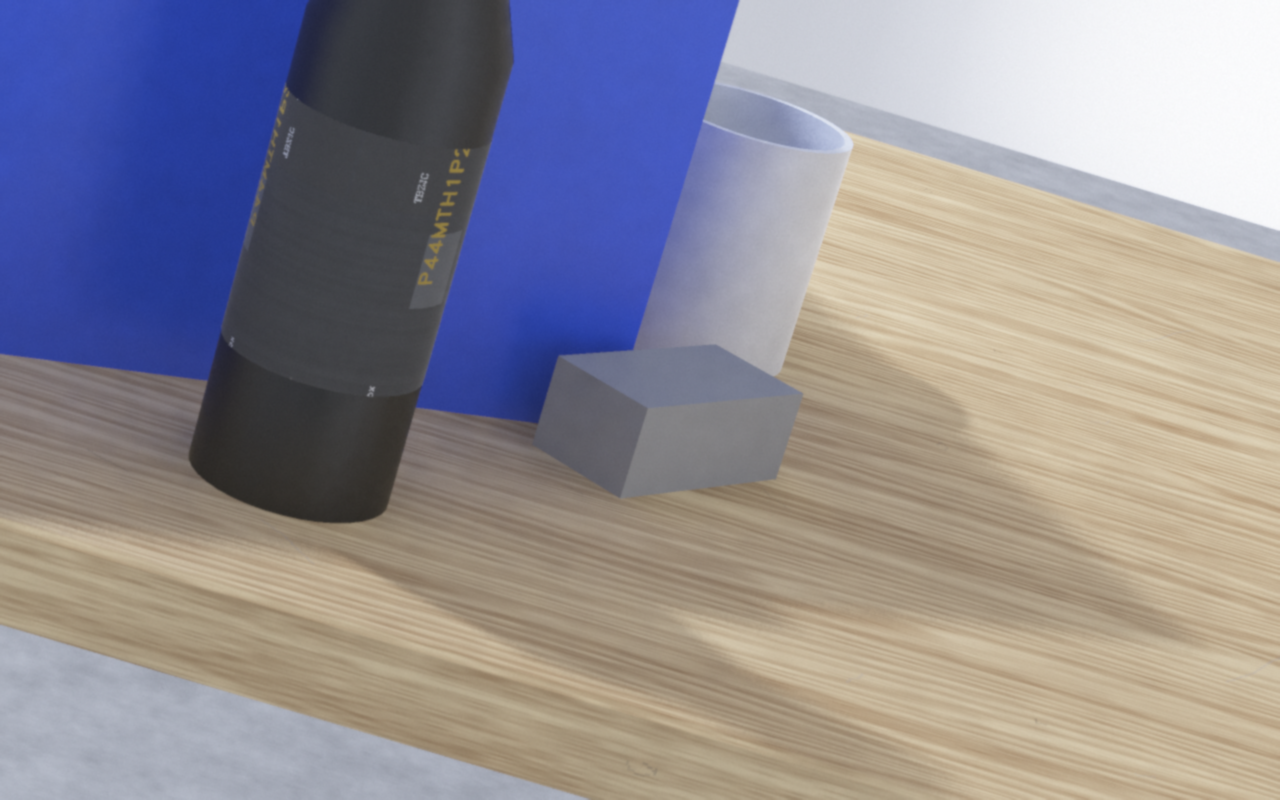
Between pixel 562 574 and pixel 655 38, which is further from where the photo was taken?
pixel 655 38

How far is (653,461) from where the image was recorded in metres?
1.042

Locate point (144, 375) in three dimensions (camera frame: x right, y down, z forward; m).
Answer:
(-0.151, -0.007, 1.019)

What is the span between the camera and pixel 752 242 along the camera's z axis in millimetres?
1164

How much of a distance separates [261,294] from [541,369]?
160 mm

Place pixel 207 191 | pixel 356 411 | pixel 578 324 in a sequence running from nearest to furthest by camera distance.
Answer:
pixel 356 411
pixel 207 191
pixel 578 324

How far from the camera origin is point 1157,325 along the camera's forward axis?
4.673 ft

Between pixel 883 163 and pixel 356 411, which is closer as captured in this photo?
pixel 356 411

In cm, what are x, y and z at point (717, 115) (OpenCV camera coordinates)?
(2.8, -10.4, 122.0)

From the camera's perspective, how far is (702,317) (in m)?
1.172

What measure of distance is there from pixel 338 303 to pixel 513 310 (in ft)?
0.467

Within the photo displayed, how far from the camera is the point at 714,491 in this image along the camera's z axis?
1068 millimetres

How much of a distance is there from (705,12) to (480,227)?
97mm

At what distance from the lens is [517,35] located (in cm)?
102.2

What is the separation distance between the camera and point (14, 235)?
987mm

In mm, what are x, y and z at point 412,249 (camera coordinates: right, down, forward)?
(-63, -42, 925)

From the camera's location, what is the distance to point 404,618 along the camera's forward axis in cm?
90.3

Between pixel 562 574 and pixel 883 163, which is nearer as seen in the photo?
pixel 562 574

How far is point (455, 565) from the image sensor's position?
94.8 cm

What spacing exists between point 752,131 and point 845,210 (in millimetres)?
238

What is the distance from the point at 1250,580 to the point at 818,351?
19.4 centimetres

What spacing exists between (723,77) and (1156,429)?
14.322 ft

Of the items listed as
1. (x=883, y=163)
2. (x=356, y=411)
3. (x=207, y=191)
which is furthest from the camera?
(x=883, y=163)
